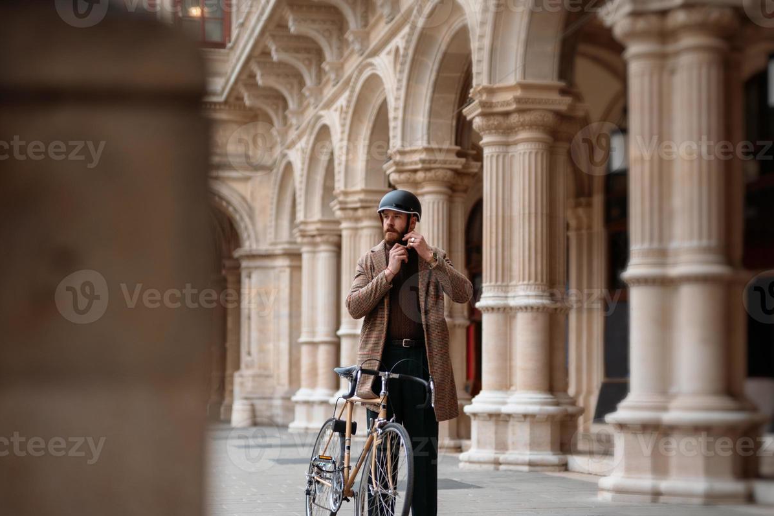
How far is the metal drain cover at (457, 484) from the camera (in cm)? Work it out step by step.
Edges: (438, 486), (481, 487)
Real size ≈ 38.4 cm
Size in pixels = sqrt((481 - 438)^2 + (487 - 486)^2) = 43 px
Focal length ≈ 2090 px
Distance from the camera = focal length * real size / size in pixels = 2090 * 38.4 / 43 = 1866.4 cm
